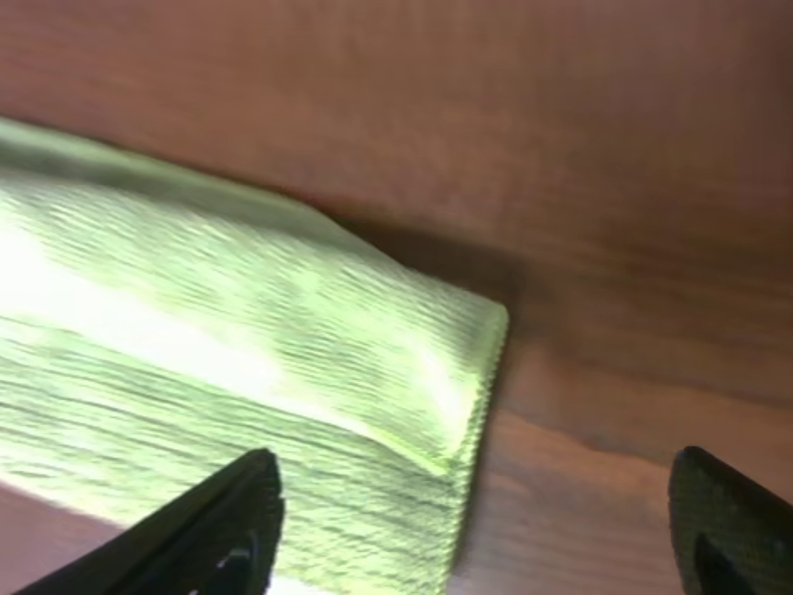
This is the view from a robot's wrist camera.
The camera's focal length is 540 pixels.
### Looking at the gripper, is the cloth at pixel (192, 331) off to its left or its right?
left

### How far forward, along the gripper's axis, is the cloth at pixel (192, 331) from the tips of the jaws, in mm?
70

